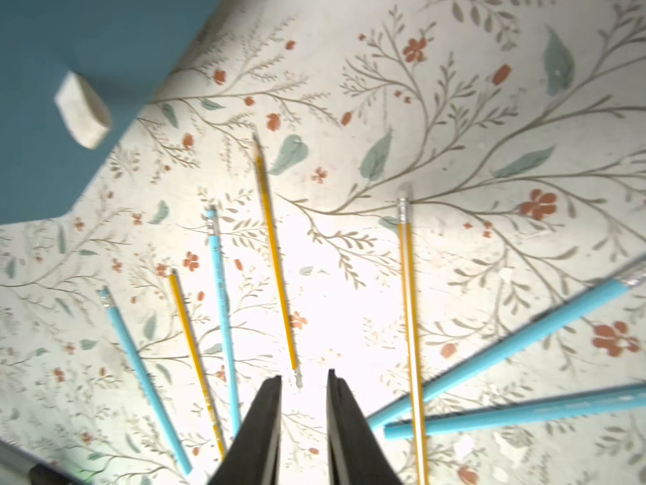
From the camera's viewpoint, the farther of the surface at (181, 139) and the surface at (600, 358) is the surface at (181, 139).
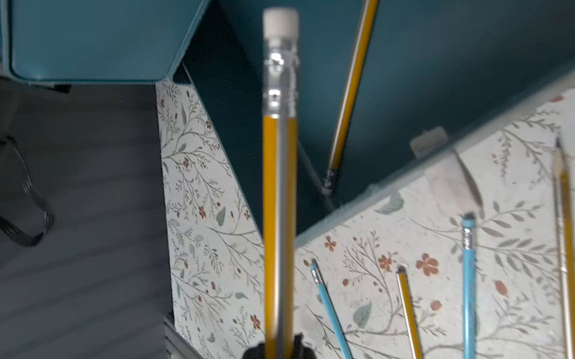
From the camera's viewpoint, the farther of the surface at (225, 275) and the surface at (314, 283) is the surface at (225, 275).
